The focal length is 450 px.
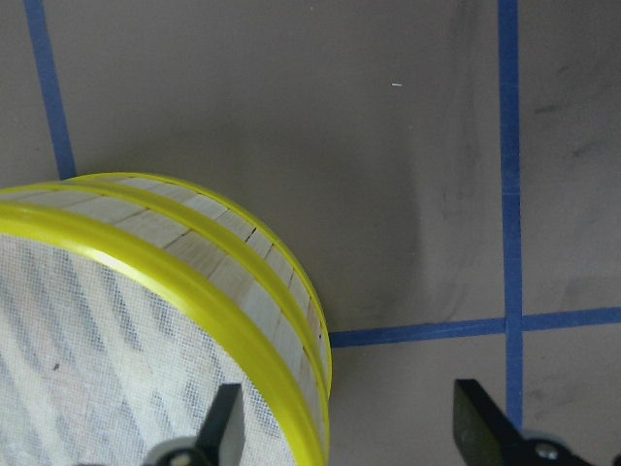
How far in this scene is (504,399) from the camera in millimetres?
270

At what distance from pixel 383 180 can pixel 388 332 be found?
0.294 feet

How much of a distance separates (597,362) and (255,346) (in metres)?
0.226

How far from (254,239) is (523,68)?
163 mm

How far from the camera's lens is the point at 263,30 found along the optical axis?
0.231 m

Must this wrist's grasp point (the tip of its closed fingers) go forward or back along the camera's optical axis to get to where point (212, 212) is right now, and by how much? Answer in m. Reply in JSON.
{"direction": "forward", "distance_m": 0.048}

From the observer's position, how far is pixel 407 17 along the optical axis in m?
0.228

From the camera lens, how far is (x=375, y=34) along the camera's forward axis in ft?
0.753

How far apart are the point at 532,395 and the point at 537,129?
157mm

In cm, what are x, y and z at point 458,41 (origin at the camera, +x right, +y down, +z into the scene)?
(7.3, -9.7, 22.9)

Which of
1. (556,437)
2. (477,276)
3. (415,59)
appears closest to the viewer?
(415,59)

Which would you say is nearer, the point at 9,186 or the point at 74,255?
the point at 74,255

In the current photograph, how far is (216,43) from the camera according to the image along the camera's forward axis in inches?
9.15

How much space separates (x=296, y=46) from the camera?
232 millimetres

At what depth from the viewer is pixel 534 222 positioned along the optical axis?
0.248 m

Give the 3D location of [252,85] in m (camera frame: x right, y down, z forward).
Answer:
(-0.033, -0.076, 0.236)

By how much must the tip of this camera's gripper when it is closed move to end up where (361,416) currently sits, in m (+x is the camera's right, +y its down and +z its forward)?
(0.017, 0.055, 0.116)

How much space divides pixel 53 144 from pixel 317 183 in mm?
146

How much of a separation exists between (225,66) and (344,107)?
66mm

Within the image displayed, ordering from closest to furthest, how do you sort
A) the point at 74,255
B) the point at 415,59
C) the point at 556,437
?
1. the point at 74,255
2. the point at 415,59
3. the point at 556,437

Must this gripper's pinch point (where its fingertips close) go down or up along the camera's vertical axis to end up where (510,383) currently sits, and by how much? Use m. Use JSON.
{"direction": "down", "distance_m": 0.032}

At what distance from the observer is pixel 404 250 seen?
9.95 inches

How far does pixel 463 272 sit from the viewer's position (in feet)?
0.835

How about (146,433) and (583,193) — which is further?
(583,193)

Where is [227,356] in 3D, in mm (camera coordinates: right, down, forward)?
(-34, 49, 174)

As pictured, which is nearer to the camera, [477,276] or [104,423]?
[104,423]

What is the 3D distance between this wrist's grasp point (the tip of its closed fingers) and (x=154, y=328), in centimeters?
7.7
